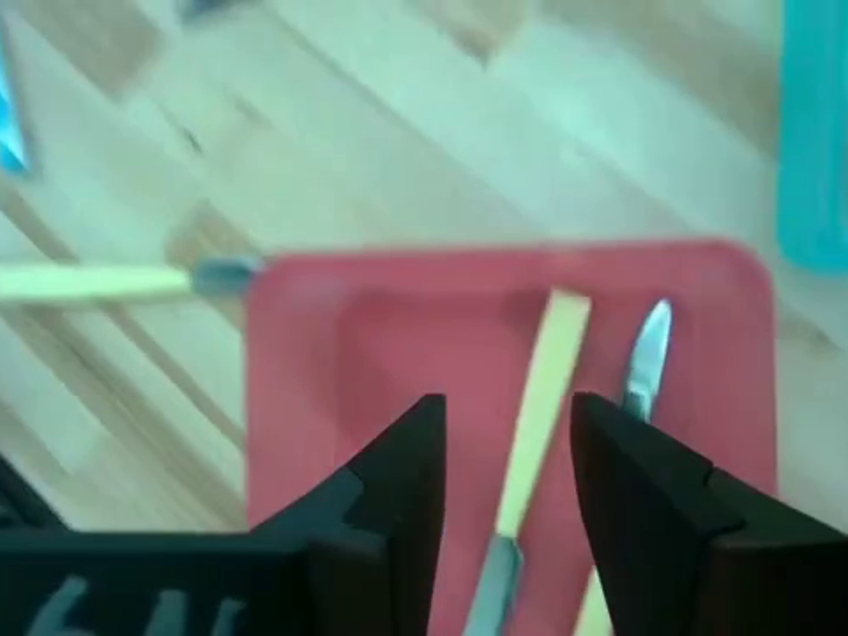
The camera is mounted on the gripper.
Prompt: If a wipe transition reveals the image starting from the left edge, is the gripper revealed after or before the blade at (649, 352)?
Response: before

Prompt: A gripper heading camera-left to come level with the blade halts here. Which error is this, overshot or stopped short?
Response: overshot

